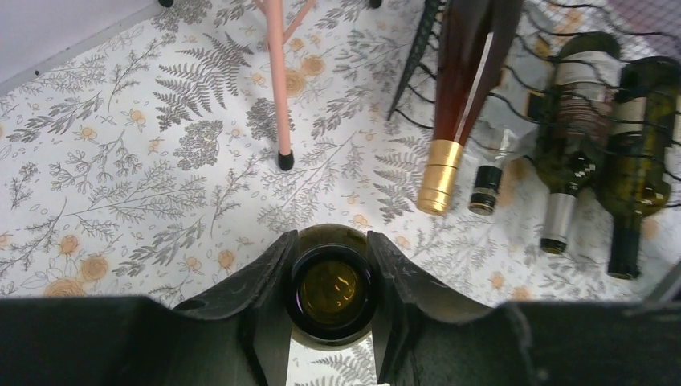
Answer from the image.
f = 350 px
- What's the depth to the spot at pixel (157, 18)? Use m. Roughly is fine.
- I'd estimate 0.45 meters.
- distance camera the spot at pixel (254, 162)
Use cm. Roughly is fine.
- Roughly 43 centimeters from the viewpoint.
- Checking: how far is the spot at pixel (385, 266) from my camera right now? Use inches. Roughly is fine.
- Estimated at 4 inches.
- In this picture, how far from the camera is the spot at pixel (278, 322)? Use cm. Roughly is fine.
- The spot at pixel (278, 322) sits about 9 centimeters away.
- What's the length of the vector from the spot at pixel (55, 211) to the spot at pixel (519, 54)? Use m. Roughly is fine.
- Somewhere around 0.57 meters.
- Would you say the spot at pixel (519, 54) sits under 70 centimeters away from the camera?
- yes
